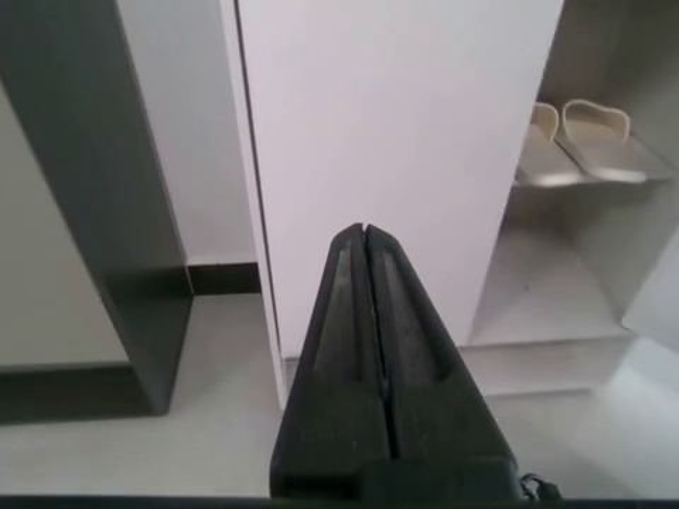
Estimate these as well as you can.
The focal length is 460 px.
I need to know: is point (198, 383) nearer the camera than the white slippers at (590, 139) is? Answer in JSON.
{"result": false}

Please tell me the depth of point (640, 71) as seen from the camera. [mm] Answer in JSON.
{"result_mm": 581}

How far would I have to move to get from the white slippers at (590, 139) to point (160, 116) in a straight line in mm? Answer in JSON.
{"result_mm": 555}

